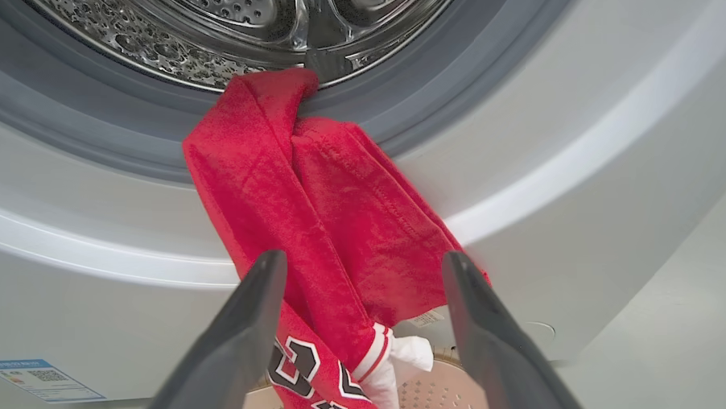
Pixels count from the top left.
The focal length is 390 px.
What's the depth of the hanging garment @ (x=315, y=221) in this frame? Somewhere near 208 mm.
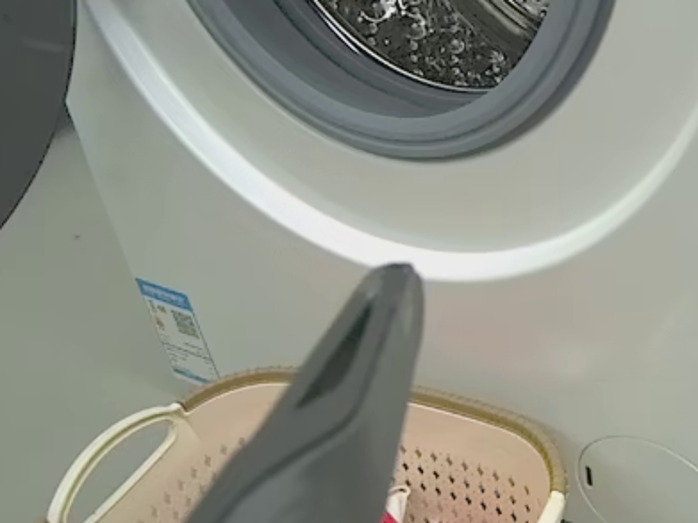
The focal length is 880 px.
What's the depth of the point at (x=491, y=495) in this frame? Somewhere near 605 mm.
